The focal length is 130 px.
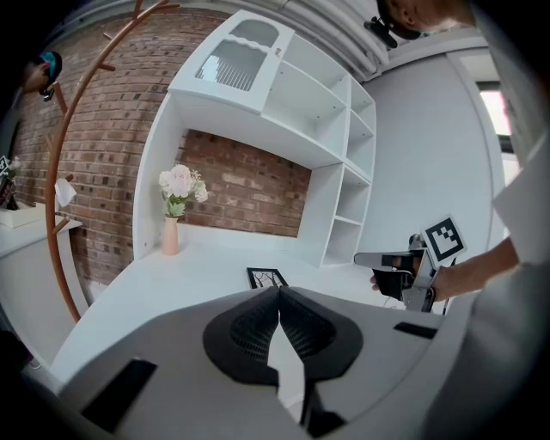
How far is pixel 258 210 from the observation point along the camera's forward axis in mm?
732

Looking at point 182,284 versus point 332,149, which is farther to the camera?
point 332,149

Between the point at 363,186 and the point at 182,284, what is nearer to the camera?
the point at 182,284

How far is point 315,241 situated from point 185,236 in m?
0.62

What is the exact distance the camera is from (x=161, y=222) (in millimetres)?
445

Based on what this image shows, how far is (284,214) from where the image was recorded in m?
0.81

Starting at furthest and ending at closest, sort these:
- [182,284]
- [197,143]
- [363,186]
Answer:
[363,186] > [197,143] > [182,284]

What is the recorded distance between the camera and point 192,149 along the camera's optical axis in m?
0.53

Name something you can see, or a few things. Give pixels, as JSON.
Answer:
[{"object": "wooden coat stand", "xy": [53, 172]}]

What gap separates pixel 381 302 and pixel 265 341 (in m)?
0.52

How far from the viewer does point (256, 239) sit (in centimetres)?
66.6

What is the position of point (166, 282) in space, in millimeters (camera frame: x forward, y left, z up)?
(252, 280, -156)

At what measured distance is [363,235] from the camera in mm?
982

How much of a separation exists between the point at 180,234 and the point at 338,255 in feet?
2.93

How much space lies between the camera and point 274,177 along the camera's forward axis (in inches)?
29.02

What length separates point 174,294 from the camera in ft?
0.75

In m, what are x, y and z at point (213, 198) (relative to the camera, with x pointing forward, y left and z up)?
(0.619, 0.323, 0.111)

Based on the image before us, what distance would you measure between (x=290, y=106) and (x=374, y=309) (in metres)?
0.89
